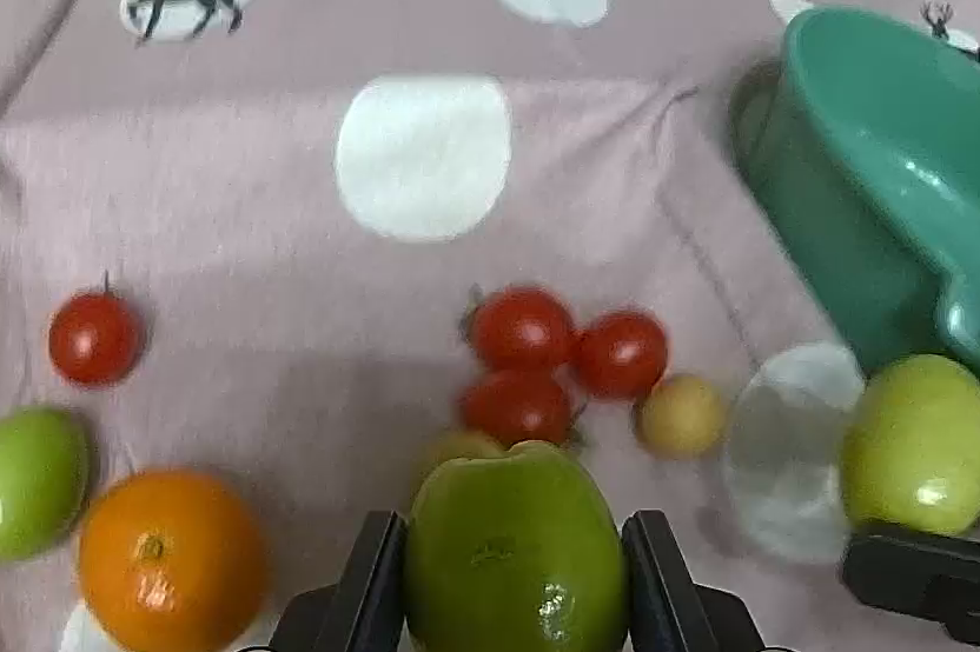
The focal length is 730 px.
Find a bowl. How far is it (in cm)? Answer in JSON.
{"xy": [972, 199], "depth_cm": 33.4}
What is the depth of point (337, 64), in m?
0.296
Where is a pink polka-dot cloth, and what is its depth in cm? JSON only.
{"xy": [289, 152], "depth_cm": 23.7}
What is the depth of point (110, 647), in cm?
15.0
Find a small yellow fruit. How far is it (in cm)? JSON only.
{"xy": [680, 417], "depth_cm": 21.0}
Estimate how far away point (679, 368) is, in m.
0.237
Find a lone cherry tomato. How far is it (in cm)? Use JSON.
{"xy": [94, 340], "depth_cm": 18.0}
